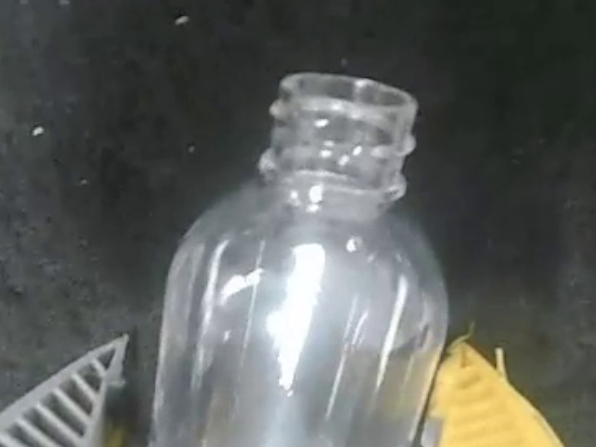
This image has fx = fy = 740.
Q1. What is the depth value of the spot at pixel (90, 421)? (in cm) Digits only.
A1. 10.3

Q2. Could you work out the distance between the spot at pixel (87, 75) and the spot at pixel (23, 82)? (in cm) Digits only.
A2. 1.0

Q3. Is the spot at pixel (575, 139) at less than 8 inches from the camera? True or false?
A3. true

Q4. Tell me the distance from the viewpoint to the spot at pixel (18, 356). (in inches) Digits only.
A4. 5.3

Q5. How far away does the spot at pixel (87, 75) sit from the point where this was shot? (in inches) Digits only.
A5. 4.6

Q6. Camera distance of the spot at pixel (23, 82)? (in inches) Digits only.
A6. 4.5

